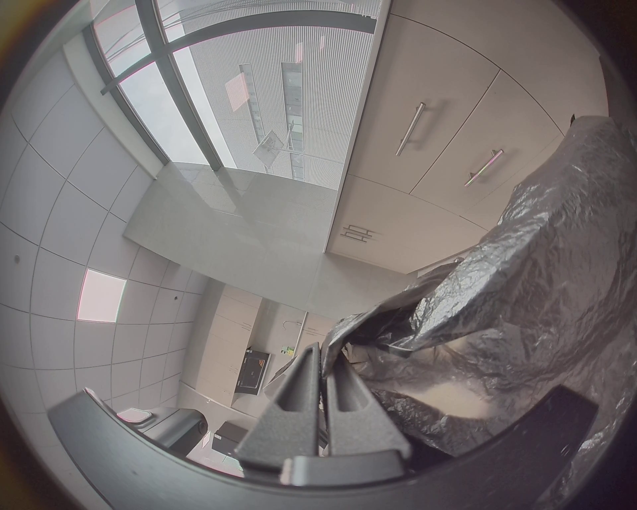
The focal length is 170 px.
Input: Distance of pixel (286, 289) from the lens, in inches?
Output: about 44.3 in
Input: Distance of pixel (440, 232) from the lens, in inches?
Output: about 25.2 in
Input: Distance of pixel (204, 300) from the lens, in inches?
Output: about 93.6 in
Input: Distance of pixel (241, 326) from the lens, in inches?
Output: about 89.3 in
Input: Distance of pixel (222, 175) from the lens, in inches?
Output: about 52.8 in
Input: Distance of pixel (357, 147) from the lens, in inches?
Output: about 16.3 in
